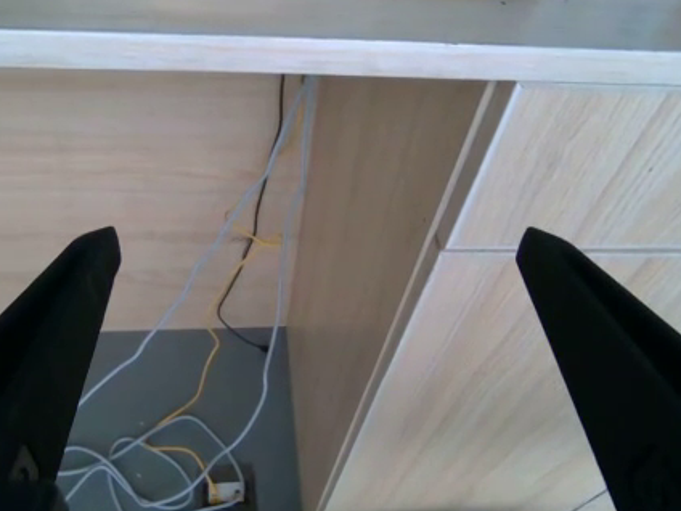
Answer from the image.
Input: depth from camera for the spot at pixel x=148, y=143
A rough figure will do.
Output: 0.82 m
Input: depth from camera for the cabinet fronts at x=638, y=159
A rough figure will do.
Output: 0.35 m
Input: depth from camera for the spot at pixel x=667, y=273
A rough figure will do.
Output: 0.48 m
